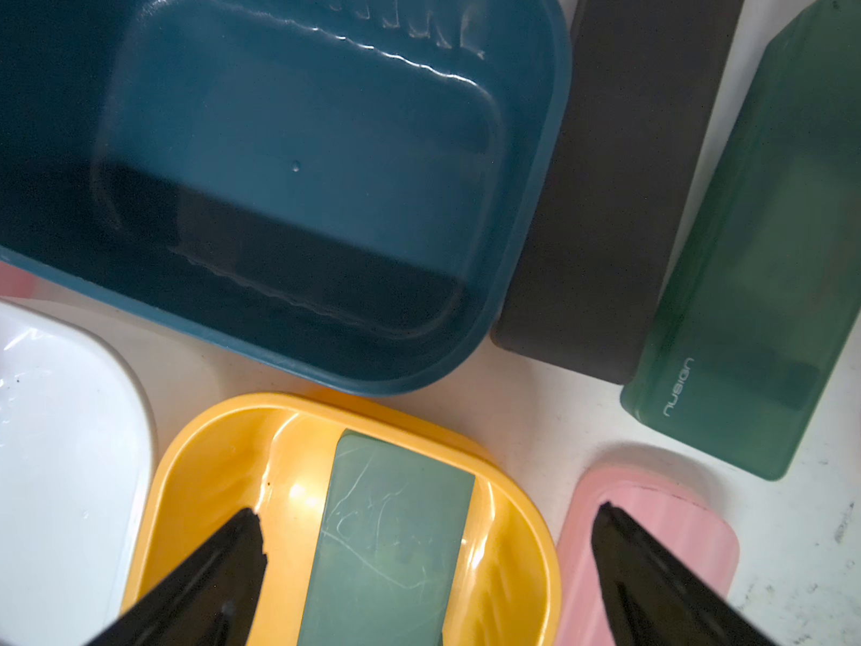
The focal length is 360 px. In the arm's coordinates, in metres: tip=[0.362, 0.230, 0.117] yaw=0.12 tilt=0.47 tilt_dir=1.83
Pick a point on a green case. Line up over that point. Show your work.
Green case: at (781, 252)
Spot straight below the gripper: (436, 464)
Error right in the picture ≈ 0.155 m
Error up in the picture ≈ 0.081 m
Picture right, in the arm's axes = (cos(yaw), sin(yaw)) = (cos(0.12), sin(0.12)) = (0.993, 0.120)
Picture up, in the arm's axes = (-sin(yaw), cos(yaw)) = (-0.120, 0.993)
Move = error right × picture right + error up × picture up = 0.155 × (0.993, 0.120) + 0.081 × (-0.120, 0.993) = (0.144, 0.099) m
Goal = tip + move = (0.362, 0.230) + (0.144, 0.099) = (0.506, 0.329) m
Length of the move = √(0.144² + 0.099²) = 0.175 m
Lined up already (within 0.02 m)? 0.175 ≥ 0.02, so no
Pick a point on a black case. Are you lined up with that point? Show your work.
Black case: at (619, 195)
Spot straight below the gripper: (436, 464)
Error right in the picture ≈ 0.082 m
Error up in the picture ≈ 0.105 m
Picture right, in the arm's axes = (cos(yaw), sin(yaw)) = (cos(0.12), sin(0.12)) = (0.993, 0.120)
Picture up, in the arm's axes = (-sin(yaw), cos(yaw)) = (-0.120, 0.993)
Move = error right × picture right + error up × picture up = 0.082 × (0.993, 0.120) + 0.105 × (-0.120, 0.993) = (0.069, 0.114) m
Goal = tip + move = (0.362, 0.230) + (0.069, 0.114) = (0.431, 0.344) m
Length of the move = √(0.069² + 0.114²) = 0.133 m
Lined up (within 0.02 m)? 0.133 ≥ 0.02, so no
